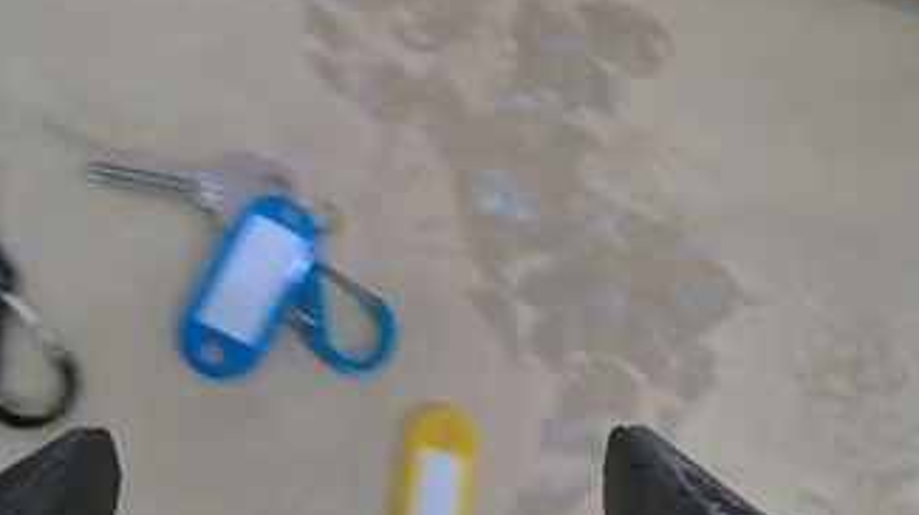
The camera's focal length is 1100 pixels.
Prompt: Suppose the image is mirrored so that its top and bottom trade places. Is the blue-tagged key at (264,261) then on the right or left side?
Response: Left

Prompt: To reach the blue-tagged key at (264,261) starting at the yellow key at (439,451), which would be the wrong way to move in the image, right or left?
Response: Right

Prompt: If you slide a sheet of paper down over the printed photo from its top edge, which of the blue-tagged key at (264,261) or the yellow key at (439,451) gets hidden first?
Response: The blue-tagged key

